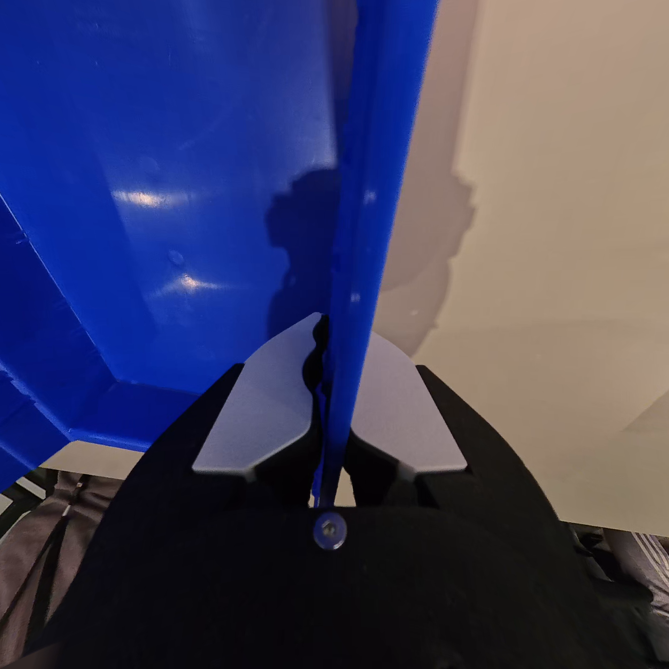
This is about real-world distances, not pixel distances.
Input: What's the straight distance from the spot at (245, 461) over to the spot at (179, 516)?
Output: 15 mm
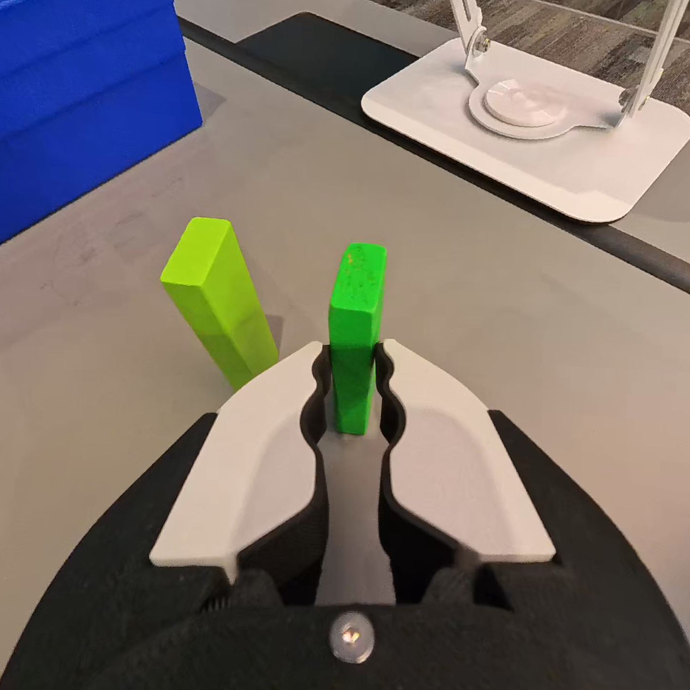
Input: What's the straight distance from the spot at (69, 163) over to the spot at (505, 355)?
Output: 303 mm
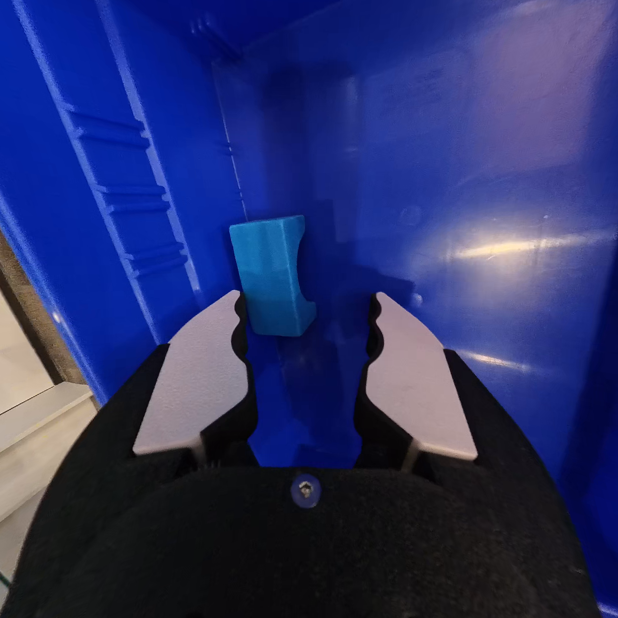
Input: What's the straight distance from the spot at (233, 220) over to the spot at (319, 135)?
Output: 62 mm
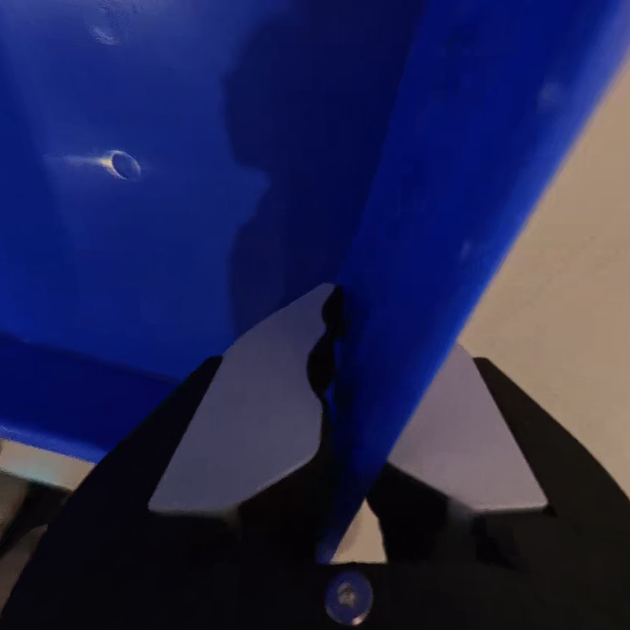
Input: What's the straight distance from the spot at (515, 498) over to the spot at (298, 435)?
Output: 39 mm
